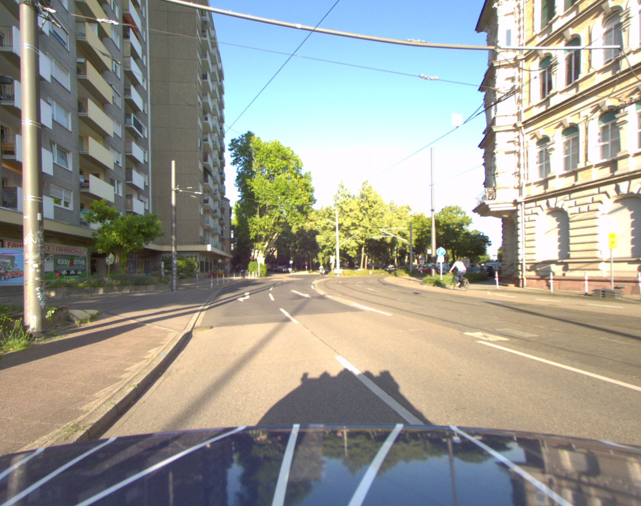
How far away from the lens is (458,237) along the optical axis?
62.6 m

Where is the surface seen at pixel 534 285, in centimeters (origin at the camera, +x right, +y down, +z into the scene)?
(1149, 183, 1750)

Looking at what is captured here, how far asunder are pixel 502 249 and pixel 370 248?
49717mm

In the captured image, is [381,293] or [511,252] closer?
[381,293]

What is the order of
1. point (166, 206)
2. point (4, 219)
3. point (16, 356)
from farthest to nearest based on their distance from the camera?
point (166, 206), point (4, 219), point (16, 356)

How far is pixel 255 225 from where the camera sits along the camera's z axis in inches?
2006

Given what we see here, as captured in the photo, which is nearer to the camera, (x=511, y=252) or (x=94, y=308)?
(x=94, y=308)

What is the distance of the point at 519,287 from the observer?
18253 millimetres

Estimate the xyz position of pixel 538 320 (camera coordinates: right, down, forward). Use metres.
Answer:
(6.28, 1.99, 9.35)

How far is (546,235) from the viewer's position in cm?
1729

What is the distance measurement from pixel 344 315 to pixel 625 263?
1253cm

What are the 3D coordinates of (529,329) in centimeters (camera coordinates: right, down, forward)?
(509, 192, 787)

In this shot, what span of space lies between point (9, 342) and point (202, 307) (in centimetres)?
781

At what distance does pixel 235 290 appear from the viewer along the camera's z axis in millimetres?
21281

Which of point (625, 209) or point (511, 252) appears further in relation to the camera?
point (511, 252)

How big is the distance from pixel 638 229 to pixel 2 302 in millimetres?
26907

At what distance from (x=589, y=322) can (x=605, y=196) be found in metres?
8.91

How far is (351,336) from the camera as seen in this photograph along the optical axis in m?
7.23

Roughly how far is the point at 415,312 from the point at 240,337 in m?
6.29

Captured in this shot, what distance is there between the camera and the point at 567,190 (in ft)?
52.2

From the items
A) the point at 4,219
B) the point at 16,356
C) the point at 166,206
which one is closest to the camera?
the point at 16,356

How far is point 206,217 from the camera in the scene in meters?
42.8

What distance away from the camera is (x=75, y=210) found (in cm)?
2046
